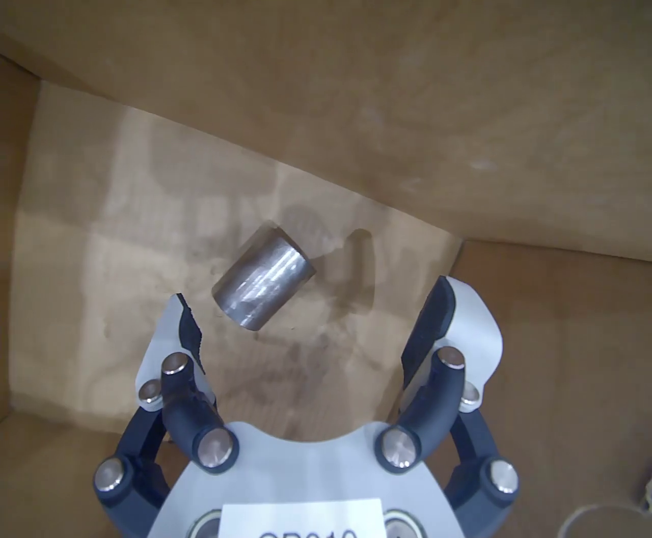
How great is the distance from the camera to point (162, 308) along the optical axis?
0.531 ft

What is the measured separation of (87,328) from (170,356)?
124mm

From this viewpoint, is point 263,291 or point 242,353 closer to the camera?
point 263,291

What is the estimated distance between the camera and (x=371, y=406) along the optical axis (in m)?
0.212

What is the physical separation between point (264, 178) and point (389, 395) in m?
0.200

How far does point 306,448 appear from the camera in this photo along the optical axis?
0.060 meters

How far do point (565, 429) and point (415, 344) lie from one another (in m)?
0.093

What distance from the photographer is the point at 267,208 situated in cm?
15.8

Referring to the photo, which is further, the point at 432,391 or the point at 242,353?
the point at 242,353

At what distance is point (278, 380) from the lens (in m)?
0.190

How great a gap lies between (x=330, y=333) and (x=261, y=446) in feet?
0.428

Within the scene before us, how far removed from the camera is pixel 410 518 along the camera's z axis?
0.051m

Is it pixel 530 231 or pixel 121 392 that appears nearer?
pixel 530 231

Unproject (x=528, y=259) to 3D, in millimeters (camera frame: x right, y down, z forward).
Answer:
(129, -8, 144)

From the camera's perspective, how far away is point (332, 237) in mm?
171

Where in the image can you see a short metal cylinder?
(262, 279)

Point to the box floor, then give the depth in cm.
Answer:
(128, 204), 14.4 cm

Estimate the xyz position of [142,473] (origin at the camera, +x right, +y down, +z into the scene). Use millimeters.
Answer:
(-50, 57, 67)

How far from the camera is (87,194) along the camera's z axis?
13.8 centimetres
